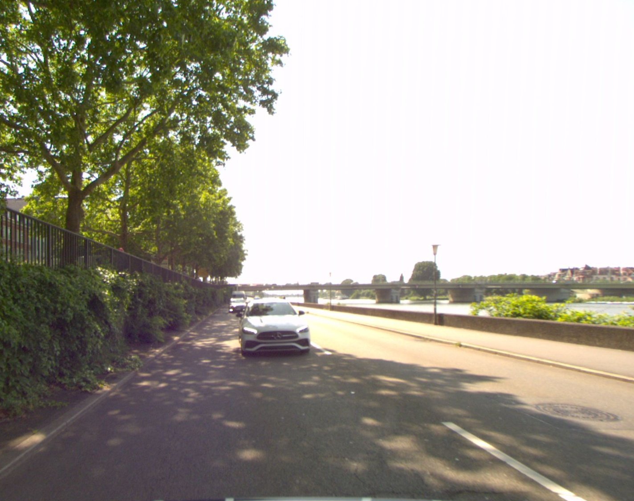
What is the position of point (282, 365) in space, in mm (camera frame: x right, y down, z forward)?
(-897, 2732, 9460)

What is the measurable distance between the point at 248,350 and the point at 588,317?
1127cm

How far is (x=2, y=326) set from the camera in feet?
14.8

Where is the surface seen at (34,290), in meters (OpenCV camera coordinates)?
(-4.28, 0.56, 5.35)

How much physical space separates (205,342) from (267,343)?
4.70m

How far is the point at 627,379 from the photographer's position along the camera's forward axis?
9011mm

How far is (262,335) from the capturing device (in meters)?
10.8

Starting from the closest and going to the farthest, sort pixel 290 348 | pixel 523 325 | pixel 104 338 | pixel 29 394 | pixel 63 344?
1. pixel 29 394
2. pixel 63 344
3. pixel 104 338
4. pixel 290 348
5. pixel 523 325

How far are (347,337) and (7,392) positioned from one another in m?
13.0

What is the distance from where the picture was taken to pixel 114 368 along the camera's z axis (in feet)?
25.3

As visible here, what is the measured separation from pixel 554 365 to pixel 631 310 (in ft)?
15.1

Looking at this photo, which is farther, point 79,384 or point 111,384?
point 111,384

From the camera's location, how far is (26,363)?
4.98 m

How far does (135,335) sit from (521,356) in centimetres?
1061

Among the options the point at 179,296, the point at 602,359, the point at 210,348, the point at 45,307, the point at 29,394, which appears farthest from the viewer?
the point at 179,296

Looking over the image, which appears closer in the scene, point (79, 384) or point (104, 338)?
point (79, 384)

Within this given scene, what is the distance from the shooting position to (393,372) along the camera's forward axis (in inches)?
351

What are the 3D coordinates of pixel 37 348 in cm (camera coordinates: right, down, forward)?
(-420, 144, 523)

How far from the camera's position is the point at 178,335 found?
15545 mm

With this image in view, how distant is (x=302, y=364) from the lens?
956 centimetres

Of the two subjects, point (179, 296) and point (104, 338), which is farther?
point (179, 296)

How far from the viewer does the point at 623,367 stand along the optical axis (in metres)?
10.3

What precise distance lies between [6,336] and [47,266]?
260 centimetres
